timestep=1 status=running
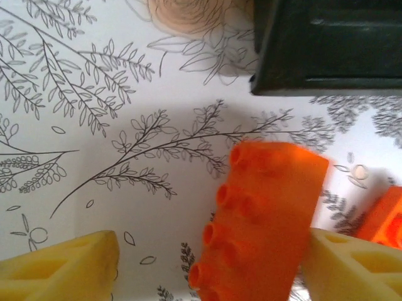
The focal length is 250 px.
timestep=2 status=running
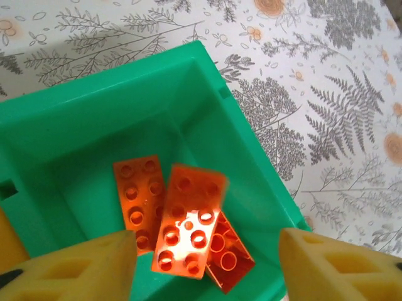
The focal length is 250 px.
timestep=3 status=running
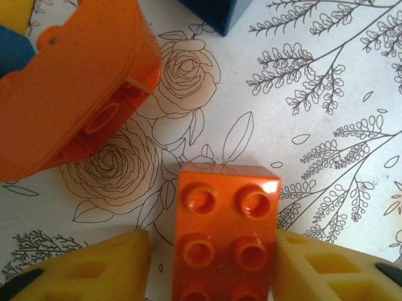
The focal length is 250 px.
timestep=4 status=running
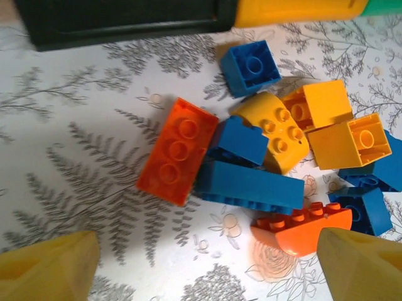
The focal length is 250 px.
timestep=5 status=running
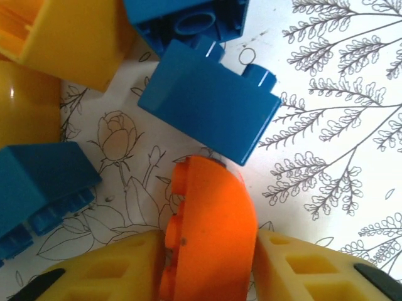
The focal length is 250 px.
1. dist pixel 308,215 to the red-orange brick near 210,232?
My estimate is 1.7 in.
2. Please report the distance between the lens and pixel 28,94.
The depth is 3.3 in.
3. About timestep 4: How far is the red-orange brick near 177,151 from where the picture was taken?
That's 6.2 in.
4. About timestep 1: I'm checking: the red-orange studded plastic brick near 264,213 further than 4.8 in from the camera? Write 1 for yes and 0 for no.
0
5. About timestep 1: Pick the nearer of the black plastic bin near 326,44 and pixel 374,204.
The closer one is the black plastic bin near 326,44.
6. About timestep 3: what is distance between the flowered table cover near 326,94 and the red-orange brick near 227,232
2.4 in
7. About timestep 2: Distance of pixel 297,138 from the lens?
Roughly 9.9 in.
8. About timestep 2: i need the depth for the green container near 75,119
Looks like 5.1 in.
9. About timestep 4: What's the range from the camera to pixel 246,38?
7.8 in or so.
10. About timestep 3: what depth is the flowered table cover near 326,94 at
The depth is 3.5 in.
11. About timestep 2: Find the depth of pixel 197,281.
About 7.3 in from the camera.
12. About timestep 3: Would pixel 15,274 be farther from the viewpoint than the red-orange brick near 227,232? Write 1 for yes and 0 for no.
1
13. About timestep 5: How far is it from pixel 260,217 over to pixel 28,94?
They're about 3.7 in apart.
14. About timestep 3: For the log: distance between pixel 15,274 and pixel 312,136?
Around 5.0 in, point to point.
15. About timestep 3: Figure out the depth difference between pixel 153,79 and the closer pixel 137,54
Approximately 1.0 in.
